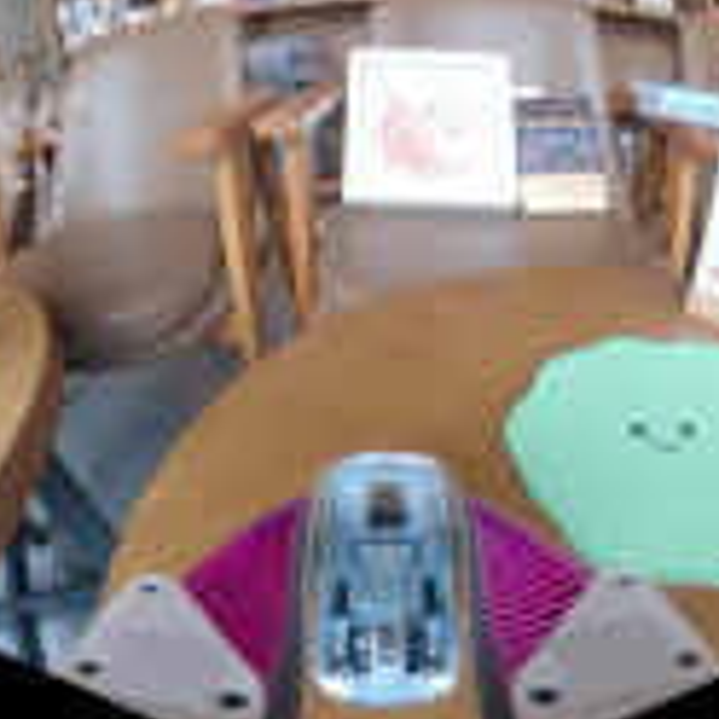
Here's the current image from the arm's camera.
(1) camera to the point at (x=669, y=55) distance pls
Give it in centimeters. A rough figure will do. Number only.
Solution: 158
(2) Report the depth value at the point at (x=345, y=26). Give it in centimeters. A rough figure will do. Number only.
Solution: 168
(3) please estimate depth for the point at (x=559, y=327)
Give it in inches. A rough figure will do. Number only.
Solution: 15
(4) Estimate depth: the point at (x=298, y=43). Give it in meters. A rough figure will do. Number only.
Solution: 1.53
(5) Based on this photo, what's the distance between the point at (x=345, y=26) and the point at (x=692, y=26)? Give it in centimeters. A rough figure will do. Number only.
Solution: 140
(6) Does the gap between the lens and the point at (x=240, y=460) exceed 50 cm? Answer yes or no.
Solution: no
